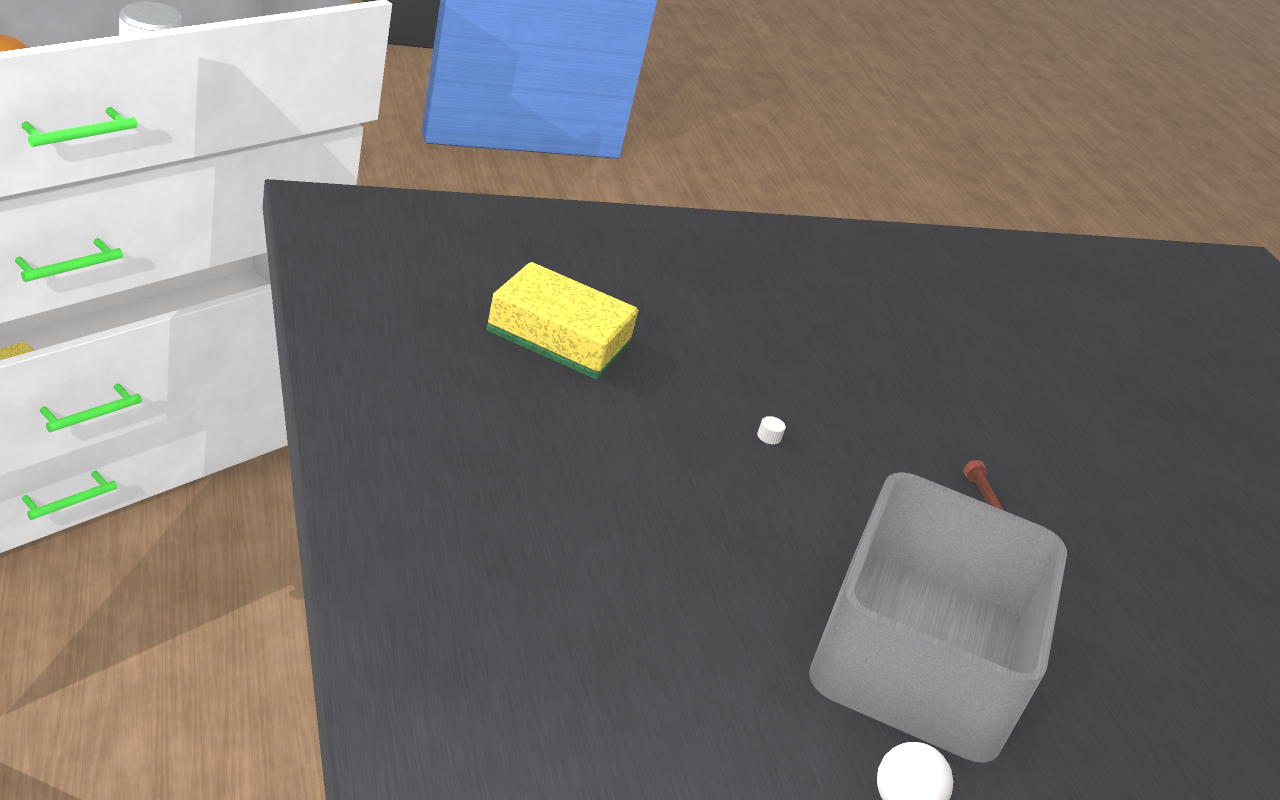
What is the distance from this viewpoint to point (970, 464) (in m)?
1.012

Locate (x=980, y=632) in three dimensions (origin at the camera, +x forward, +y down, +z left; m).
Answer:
(0.885, 0.145, -0.213)

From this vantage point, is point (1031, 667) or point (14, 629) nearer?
point (1031, 667)

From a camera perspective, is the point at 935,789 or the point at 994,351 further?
the point at 994,351

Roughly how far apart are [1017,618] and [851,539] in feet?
0.380

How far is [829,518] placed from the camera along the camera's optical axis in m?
0.948

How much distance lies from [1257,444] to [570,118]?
73.68 inches

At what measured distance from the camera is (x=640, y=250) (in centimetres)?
117.7

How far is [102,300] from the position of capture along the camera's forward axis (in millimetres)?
1805

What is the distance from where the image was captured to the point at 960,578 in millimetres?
911

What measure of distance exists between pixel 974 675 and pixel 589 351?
36.9cm

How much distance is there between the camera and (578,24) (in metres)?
2.685

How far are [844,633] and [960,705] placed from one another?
0.074 m

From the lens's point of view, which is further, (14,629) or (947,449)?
(14,629)

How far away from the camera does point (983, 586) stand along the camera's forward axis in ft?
2.978

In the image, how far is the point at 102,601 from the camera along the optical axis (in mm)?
1674

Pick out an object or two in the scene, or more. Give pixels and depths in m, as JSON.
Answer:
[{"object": "bolt", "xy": [978, 476], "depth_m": 1.006}, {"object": "bin", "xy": [949, 596], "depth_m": 0.906}]

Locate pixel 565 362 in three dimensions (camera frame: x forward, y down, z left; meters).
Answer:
(1.017, -0.027, 0.053)
